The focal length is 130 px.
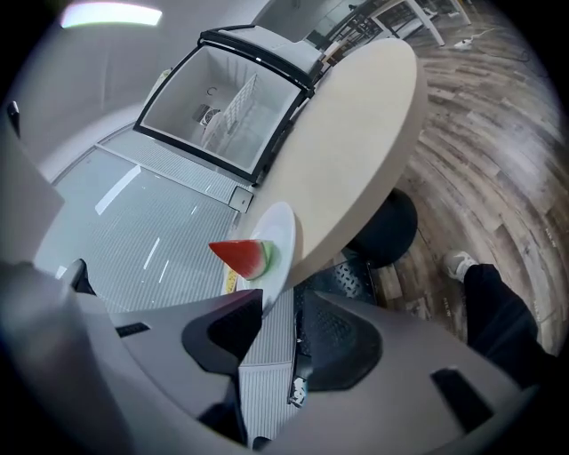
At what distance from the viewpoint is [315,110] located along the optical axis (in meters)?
0.274

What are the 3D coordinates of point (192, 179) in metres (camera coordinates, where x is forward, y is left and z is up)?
(0.975, 0.786, 0.419)

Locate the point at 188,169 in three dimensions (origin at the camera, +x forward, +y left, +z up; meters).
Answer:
(0.993, 0.865, 0.528)

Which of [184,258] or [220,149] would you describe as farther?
[184,258]

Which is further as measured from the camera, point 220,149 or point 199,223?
point 199,223

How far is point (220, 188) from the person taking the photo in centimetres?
109.5

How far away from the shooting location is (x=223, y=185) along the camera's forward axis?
3.725ft

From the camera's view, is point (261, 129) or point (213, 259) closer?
point (261, 129)

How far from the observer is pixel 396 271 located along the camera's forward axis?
57.2 cm

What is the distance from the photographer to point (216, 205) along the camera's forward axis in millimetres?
1011

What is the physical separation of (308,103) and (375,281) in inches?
35.46

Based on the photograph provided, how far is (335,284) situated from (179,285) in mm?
875

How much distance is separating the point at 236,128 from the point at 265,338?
111.4cm

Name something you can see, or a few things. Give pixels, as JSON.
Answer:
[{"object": "plate", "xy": [278, 239]}]

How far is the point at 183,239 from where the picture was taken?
29.51 inches

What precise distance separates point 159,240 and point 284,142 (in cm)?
88.8

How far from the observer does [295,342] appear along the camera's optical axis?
2.341 feet

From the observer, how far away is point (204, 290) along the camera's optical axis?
26.97 inches
